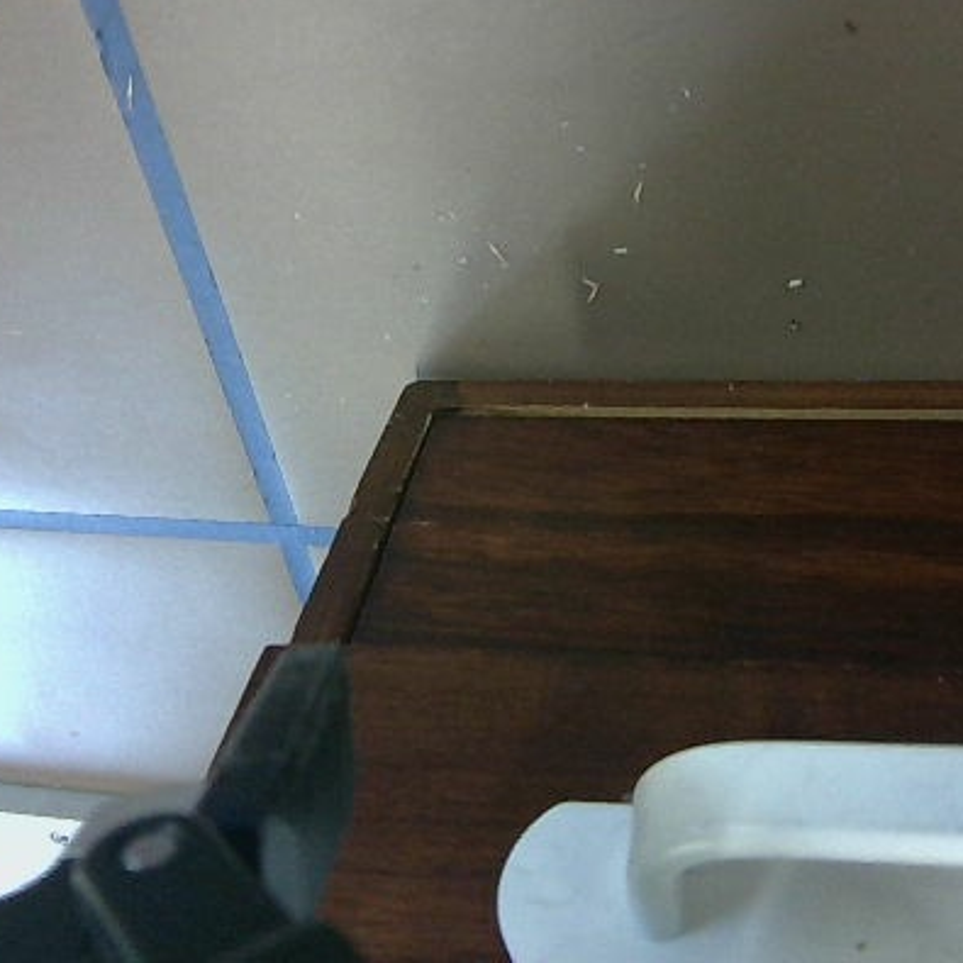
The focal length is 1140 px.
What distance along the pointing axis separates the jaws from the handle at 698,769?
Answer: 12 mm.
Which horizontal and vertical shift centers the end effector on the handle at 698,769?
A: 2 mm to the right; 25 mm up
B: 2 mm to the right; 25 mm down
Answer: B: 2 mm to the right; 25 mm down
